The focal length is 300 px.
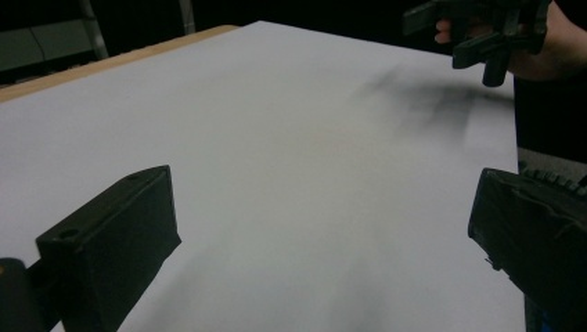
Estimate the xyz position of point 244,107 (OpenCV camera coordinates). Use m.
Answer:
(-0.057, -0.068, 0.346)

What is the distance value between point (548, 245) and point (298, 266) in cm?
13.9

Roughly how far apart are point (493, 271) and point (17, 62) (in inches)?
69.00

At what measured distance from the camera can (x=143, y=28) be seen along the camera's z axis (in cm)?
201.7

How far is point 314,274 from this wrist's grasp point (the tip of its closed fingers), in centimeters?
9.0

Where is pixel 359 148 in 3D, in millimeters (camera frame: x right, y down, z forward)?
(63, -17, 289)

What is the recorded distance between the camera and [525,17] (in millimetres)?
290

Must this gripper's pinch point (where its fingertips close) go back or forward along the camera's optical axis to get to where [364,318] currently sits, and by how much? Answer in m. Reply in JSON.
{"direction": "forward", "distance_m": 0.049}

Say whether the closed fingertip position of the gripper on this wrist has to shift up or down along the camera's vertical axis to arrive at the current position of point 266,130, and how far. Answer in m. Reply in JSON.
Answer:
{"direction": "up", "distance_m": 0.044}

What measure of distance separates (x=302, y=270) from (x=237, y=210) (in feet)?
0.218

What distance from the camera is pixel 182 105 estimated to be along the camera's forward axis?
342 millimetres

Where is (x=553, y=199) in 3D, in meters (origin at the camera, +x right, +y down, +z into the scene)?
(0.058, 0.008, 0.067)

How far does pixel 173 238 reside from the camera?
0.088m

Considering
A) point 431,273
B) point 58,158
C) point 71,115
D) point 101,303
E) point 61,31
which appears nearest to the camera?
point 101,303

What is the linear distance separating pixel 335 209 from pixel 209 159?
120 mm

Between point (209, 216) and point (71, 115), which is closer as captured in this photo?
point (209, 216)

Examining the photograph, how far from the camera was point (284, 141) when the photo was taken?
0.964 ft

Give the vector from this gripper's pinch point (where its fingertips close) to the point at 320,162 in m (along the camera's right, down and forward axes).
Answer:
(0.014, -0.011, 0.156)

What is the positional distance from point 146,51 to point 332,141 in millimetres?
415

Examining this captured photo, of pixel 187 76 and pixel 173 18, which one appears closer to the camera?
pixel 187 76

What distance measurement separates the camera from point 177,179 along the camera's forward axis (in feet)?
0.800

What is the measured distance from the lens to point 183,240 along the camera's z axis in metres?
0.197

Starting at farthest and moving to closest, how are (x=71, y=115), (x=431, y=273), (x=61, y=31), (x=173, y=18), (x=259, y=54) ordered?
(x=173, y=18), (x=61, y=31), (x=259, y=54), (x=71, y=115), (x=431, y=273)

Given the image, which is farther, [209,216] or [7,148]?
[7,148]

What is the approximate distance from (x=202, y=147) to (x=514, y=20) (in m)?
0.314

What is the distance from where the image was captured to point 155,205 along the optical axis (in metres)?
0.080

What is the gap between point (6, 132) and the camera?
0.285 meters
